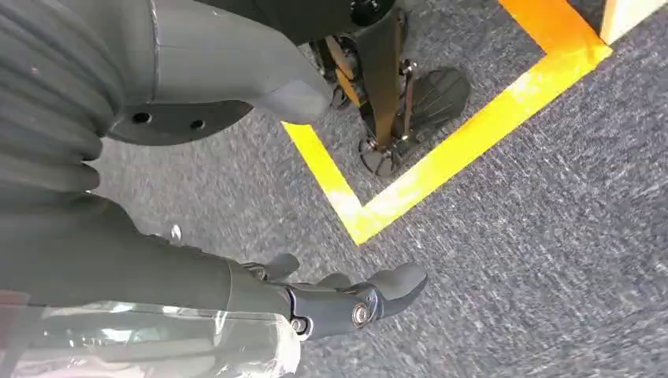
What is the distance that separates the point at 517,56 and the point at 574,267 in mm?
335

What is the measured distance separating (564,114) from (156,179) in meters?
1.12

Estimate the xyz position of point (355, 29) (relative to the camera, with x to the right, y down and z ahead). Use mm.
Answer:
(18, -138, 289)

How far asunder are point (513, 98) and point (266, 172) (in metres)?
0.56

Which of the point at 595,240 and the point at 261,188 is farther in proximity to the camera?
the point at 261,188

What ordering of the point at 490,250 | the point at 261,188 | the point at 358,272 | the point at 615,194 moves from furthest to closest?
the point at 261,188 > the point at 358,272 > the point at 490,250 > the point at 615,194

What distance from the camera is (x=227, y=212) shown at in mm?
927

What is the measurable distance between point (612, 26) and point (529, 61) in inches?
4.27

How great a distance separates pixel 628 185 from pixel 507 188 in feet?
0.49

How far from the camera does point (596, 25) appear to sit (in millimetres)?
480

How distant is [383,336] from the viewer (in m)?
0.67

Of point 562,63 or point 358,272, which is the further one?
point 358,272

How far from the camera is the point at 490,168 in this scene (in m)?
0.56

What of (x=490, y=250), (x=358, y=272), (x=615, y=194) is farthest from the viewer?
(x=358, y=272)

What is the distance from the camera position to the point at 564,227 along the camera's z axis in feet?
1.65

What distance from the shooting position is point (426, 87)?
1.993 feet

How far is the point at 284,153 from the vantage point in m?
0.81

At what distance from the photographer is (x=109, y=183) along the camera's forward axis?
1.30 m

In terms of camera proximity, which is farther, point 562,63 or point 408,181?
point 408,181

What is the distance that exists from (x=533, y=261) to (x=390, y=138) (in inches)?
11.74

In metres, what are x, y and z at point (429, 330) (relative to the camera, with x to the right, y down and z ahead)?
(0.174, 0.254, 0.622)

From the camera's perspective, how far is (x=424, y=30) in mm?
622

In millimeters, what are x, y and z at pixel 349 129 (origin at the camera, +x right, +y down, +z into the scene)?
(31, -130, 716)
